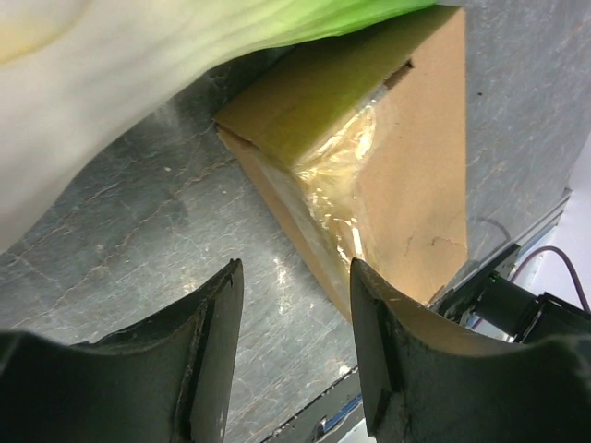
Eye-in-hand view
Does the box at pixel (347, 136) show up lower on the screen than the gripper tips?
no
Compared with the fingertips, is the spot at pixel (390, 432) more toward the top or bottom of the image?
bottom
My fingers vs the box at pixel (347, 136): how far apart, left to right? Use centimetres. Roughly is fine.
2 cm right
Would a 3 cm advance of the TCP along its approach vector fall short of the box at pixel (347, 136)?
no
